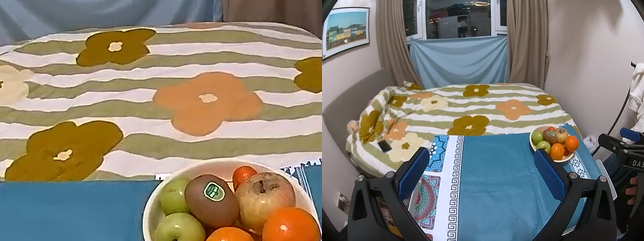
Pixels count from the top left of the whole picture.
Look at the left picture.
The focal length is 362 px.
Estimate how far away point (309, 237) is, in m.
0.33
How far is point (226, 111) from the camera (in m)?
0.94
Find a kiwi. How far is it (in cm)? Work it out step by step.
Location: (211, 201)
Endpoints: (201, 174), (221, 227)
Size in pixels = sqrt((221 - 201)**2 + (227 - 174)**2) = 57 px
Physical size ~ 6.0 cm
Distance = focal length * physical size / size in pixels = 362 * 6.0 / 57 = 38.1 cm
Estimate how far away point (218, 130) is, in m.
0.89
